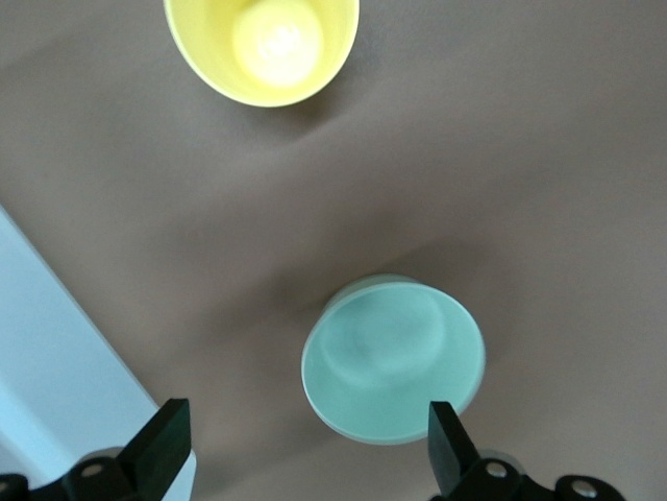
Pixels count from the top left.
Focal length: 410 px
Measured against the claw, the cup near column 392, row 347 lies right.
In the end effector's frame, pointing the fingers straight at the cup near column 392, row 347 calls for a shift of 5 cm to the right and 2 cm down.
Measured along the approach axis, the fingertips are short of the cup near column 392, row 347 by 15 cm.
